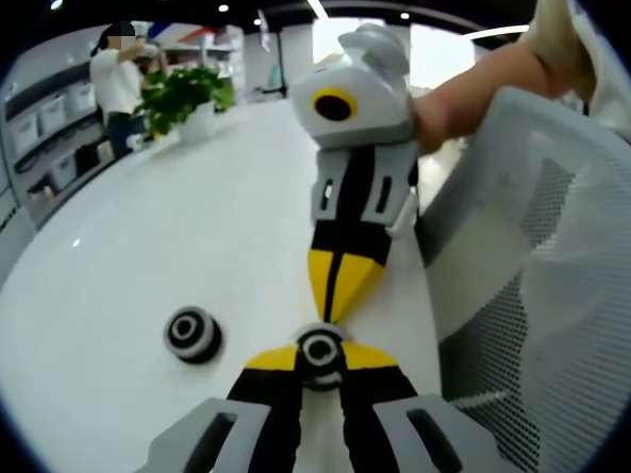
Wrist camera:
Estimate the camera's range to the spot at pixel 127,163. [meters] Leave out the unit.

0.665

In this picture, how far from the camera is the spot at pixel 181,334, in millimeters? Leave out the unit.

126

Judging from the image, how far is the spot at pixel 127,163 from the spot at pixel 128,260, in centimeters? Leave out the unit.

78.8

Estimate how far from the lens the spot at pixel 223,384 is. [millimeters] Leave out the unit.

118

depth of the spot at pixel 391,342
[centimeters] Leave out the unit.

13.8

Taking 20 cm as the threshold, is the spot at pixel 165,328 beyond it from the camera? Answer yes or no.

No.

